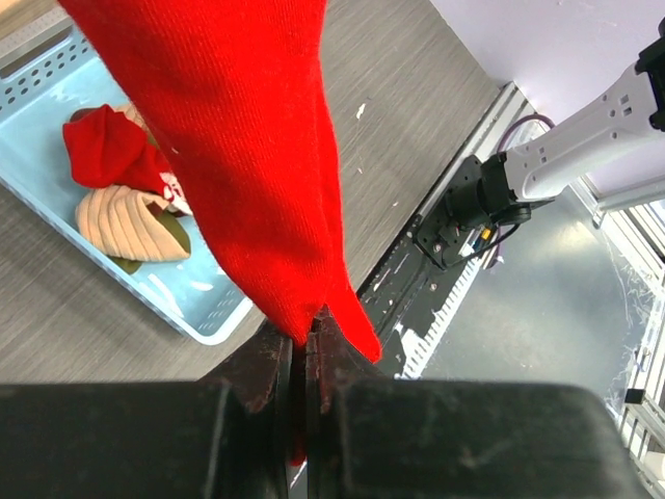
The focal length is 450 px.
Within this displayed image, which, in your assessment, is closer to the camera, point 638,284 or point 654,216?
point 638,284

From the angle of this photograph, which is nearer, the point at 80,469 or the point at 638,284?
the point at 80,469

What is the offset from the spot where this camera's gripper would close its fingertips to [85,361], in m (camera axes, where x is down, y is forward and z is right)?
(0.084, 0.250, -0.216)

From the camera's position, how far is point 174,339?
0.443 meters

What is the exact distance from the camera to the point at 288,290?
111 millimetres

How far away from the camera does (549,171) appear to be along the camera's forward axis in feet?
1.587

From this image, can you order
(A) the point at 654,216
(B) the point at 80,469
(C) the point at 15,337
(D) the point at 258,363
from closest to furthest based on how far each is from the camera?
(B) the point at 80,469 → (D) the point at 258,363 → (C) the point at 15,337 → (A) the point at 654,216

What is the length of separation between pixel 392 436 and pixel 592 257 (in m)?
0.933

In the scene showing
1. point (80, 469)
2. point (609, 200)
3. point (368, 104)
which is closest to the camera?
point (80, 469)

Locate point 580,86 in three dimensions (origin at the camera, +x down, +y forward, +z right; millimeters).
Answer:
(-273, 776, 415)

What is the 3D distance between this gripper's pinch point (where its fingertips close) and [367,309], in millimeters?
424

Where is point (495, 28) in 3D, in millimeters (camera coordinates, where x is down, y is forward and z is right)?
(-370, 767, 271)

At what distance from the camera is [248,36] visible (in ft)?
0.271

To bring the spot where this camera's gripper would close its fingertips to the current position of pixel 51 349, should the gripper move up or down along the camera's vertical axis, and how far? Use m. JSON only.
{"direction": "down", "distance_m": 0.072}

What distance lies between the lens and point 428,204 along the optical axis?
2.169 feet

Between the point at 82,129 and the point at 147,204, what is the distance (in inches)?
3.30

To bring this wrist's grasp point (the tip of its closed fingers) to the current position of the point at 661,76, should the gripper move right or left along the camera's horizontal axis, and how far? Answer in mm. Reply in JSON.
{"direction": "right", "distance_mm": 257}

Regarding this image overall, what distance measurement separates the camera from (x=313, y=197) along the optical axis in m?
0.105

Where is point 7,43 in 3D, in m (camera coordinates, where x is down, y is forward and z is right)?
(-0.166, 0.344, -0.262)

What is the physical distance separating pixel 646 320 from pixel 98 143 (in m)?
0.977

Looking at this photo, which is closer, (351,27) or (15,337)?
(15,337)

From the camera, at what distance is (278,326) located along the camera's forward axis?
0.109 meters

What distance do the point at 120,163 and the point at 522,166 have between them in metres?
0.423

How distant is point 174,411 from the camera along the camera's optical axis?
3.2cm

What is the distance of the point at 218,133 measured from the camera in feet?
0.288

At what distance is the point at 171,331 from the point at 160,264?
0.224 feet
